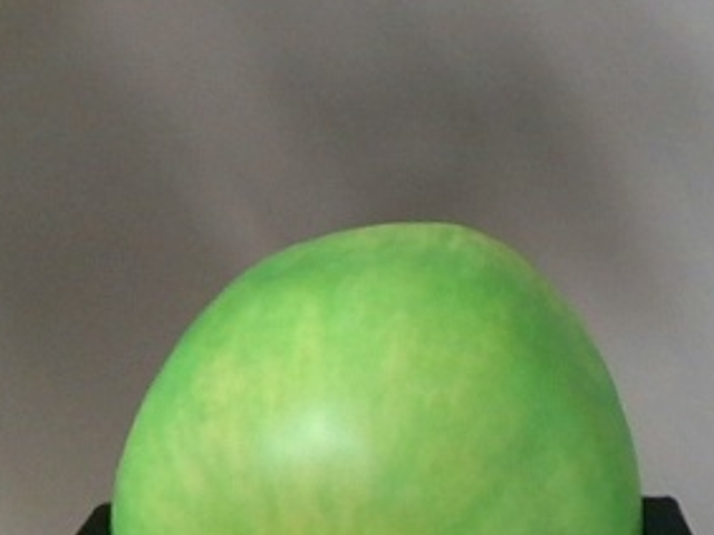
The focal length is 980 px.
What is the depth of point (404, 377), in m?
0.12
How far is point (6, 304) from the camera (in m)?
0.34
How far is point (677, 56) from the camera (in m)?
0.28
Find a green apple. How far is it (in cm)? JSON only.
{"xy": [377, 511], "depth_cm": 11.4}
